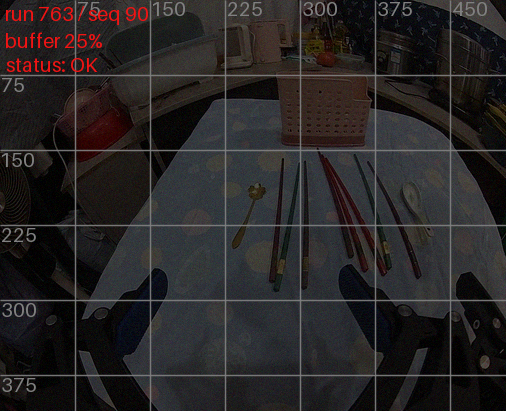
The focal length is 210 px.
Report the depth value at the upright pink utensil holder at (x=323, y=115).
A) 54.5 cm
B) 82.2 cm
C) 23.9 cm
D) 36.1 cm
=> D
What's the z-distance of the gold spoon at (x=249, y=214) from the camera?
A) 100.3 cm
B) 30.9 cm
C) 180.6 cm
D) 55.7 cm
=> B
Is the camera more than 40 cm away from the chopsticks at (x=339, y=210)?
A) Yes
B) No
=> B
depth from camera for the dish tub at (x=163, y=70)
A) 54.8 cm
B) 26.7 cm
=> A
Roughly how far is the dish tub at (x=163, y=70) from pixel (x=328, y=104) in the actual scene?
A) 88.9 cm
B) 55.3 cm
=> B
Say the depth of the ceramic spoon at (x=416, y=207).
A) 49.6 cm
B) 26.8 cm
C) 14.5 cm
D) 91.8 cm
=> B
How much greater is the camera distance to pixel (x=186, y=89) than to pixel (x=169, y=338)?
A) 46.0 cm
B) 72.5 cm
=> A
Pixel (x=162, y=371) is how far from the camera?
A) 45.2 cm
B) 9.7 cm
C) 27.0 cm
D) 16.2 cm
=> D
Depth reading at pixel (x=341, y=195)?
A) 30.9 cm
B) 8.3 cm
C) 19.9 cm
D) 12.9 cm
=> A
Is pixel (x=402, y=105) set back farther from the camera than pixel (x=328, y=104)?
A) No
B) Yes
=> B
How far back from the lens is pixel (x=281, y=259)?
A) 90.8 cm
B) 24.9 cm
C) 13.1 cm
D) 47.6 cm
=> B
